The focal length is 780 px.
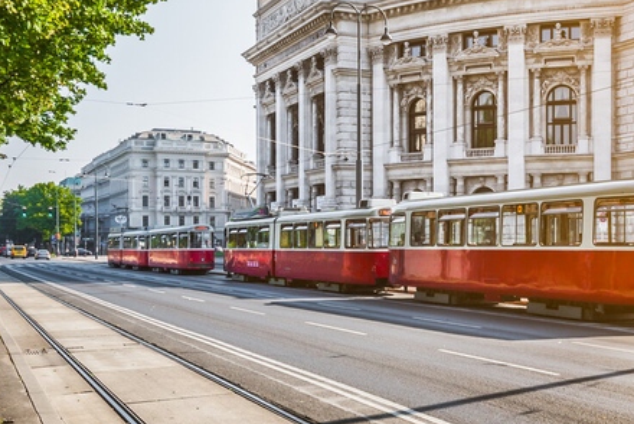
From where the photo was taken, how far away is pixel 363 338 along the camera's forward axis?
50.7 ft

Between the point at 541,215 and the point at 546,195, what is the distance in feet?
1.81

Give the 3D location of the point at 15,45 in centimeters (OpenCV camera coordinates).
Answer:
(-598, -331, 1561)

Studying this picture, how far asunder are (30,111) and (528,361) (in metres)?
16.0

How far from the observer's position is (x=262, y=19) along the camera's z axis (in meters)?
67.1

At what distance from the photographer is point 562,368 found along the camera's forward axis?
38.1ft

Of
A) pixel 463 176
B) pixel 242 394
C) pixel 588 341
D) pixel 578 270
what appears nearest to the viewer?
pixel 242 394

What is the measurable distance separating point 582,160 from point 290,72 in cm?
2542

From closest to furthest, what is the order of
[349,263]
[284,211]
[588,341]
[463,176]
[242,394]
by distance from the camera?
1. [242,394]
2. [588,341]
3. [349,263]
4. [284,211]
5. [463,176]

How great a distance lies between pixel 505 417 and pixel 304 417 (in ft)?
7.34

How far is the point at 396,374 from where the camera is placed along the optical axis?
11409mm

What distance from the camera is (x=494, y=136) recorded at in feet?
155

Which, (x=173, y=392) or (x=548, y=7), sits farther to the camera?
(x=548, y=7)

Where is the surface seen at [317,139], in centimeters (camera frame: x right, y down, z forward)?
(8, -542, 5769)

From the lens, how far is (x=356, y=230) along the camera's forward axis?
29427 mm

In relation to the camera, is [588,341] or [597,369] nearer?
[597,369]

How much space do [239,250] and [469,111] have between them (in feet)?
56.1

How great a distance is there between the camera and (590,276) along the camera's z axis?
18192mm

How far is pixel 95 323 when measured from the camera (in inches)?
769

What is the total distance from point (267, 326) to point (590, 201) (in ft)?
26.6

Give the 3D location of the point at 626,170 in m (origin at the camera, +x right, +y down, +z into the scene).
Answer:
(17.09, -2.27, 42.31)

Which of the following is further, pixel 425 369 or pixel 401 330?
pixel 401 330

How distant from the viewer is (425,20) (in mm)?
48152
